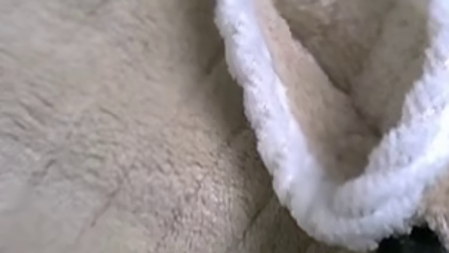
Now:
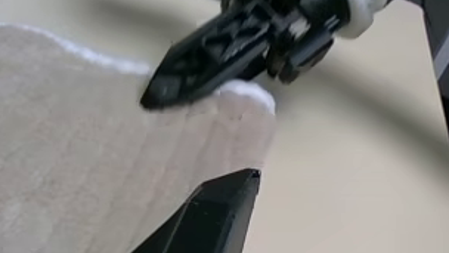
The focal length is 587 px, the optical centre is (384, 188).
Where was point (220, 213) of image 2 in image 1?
on the gripper
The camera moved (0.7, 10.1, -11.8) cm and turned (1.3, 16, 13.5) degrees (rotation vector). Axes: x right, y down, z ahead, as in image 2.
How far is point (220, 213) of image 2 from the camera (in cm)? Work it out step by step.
Same point in image 1: it moves with the camera, so can't triangulate
Depth: about 9.9 cm
